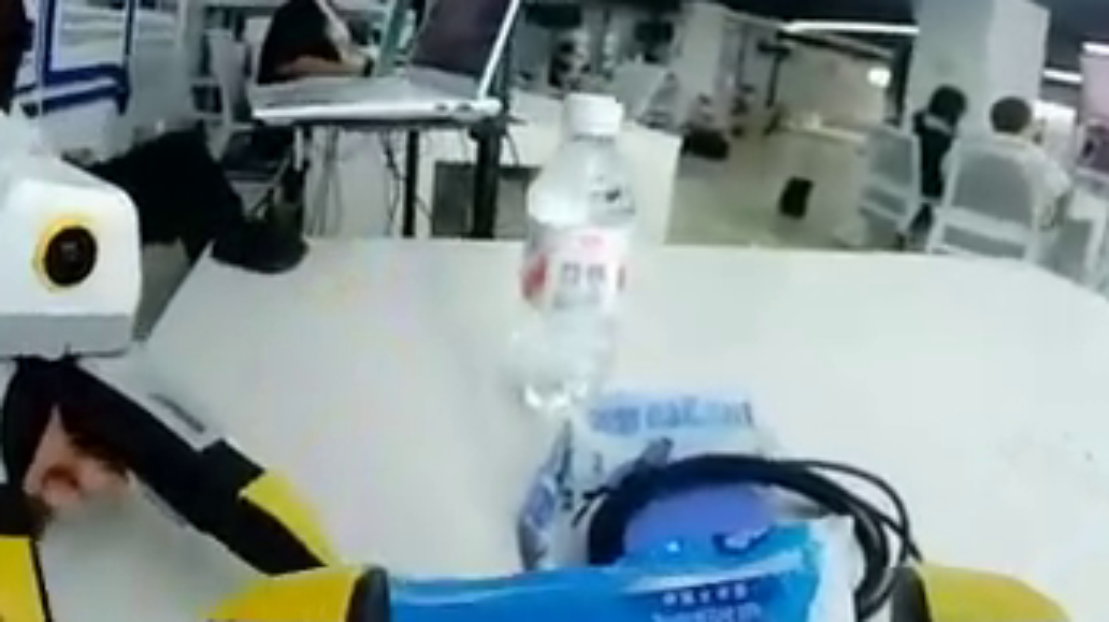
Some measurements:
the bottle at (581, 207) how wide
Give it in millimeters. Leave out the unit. 54
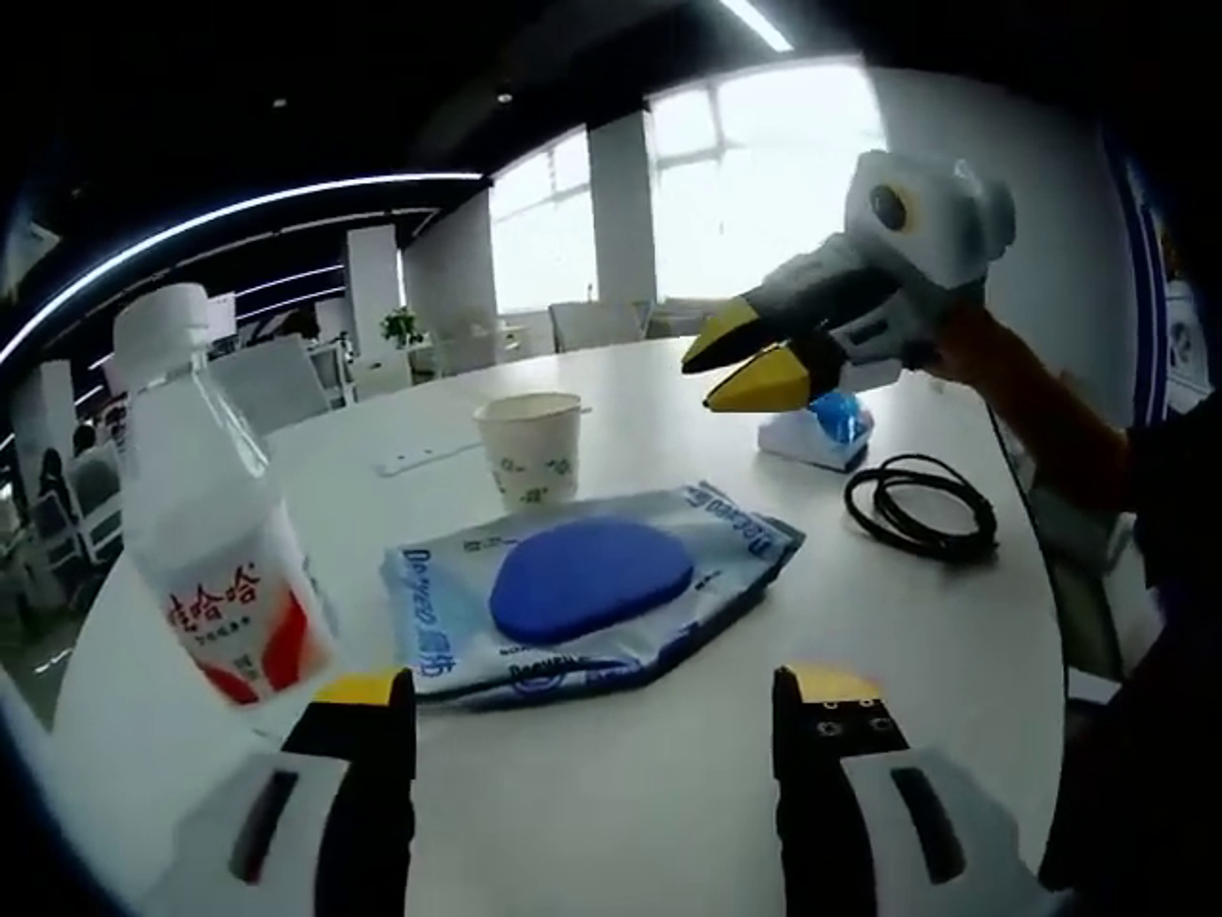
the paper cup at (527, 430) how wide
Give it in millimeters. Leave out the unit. 59
